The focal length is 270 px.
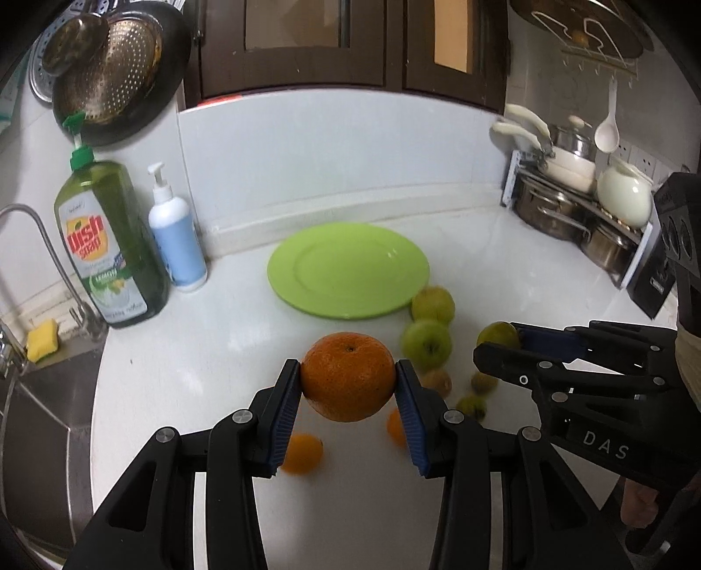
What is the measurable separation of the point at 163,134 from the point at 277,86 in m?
0.207

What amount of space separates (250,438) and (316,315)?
22.3 cm

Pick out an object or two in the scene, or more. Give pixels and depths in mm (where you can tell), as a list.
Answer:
- empty green plate [348, 275]: 368 mm
- small green fruit [497, 334]: 142 mm
- white pump bottle [175, 237]: 288 mm
- worktop [184, 364]: 255 mm
- green dish soap bottle [110, 246]
- sink [40, 408]

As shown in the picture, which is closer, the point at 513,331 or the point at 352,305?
the point at 513,331

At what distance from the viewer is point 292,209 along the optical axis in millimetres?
437

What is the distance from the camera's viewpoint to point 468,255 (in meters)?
0.423

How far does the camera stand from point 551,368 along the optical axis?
0.093 meters

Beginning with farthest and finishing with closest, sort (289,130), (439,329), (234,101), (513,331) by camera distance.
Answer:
(289,130), (234,101), (439,329), (513,331)

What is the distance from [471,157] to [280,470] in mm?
669

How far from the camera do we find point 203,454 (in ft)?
0.207

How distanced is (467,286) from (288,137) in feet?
1.154

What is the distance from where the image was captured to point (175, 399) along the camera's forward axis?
0.221m

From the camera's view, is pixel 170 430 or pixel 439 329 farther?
pixel 439 329

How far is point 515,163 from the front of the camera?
0.524 metres

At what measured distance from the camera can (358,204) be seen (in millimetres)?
472

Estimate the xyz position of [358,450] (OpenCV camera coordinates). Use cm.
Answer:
(0.9, 12.6, 19.8)

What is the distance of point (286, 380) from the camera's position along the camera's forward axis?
0.326 ft

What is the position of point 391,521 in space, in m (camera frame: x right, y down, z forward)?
(0.033, 0.168, 0.150)
